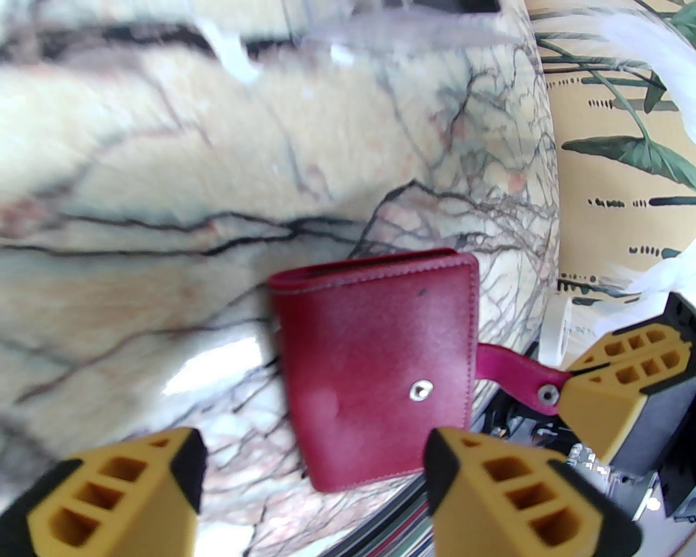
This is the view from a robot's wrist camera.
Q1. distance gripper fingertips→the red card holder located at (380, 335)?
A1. 1.9 in.

